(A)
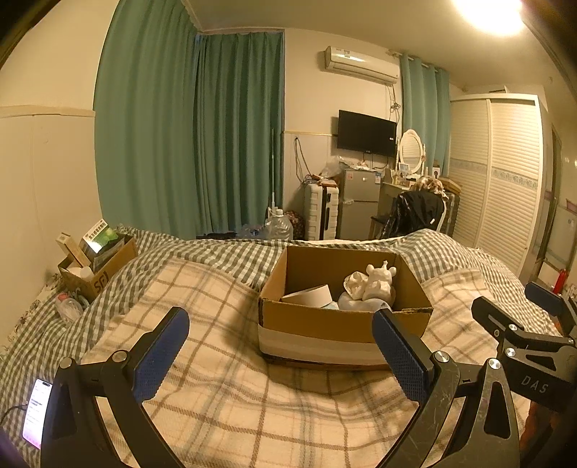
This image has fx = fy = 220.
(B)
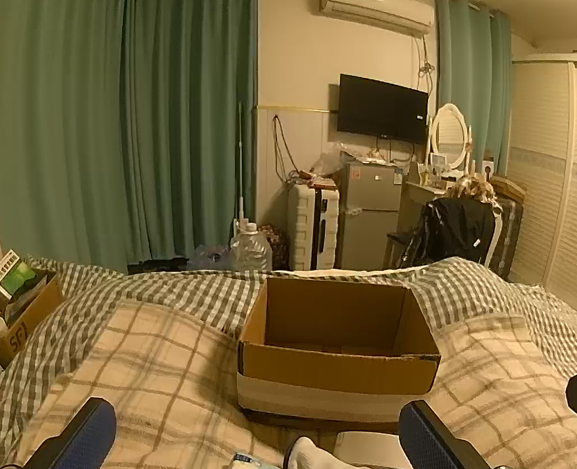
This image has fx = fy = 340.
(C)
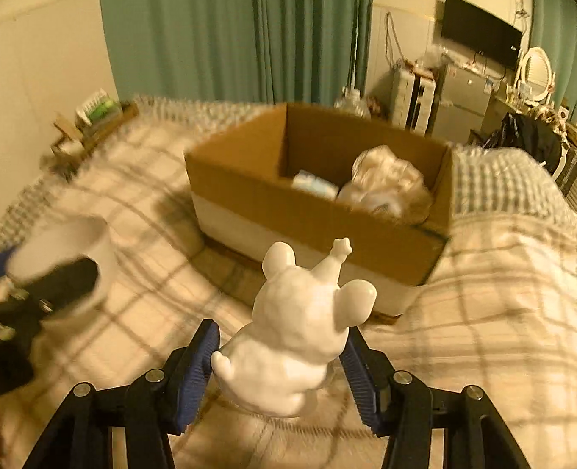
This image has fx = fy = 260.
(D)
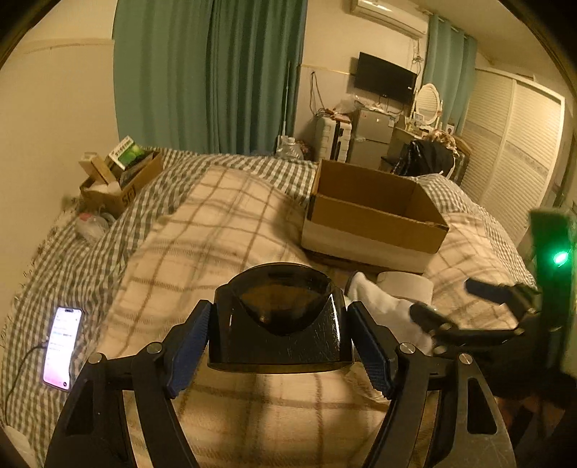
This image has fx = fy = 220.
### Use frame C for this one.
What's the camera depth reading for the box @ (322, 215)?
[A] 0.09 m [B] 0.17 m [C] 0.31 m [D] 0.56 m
B

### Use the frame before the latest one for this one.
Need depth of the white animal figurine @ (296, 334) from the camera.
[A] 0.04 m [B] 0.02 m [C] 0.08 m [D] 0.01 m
C

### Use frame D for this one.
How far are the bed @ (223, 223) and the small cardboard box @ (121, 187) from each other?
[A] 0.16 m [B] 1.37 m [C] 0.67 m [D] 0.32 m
D

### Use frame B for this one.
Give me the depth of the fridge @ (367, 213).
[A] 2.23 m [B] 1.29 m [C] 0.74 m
A

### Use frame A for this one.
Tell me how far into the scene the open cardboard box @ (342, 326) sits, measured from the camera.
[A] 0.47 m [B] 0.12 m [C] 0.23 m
C

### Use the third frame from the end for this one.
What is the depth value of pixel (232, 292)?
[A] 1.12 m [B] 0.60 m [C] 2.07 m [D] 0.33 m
B

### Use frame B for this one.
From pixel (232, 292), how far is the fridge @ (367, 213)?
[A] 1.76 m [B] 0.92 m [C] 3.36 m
A

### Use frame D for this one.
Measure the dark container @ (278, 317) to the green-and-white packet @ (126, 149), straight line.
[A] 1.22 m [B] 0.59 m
B

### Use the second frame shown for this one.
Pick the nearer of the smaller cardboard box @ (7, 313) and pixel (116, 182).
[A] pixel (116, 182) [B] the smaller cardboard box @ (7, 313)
B

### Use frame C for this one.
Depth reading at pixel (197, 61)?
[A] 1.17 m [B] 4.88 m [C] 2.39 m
A

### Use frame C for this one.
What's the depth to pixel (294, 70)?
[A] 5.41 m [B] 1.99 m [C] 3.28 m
B

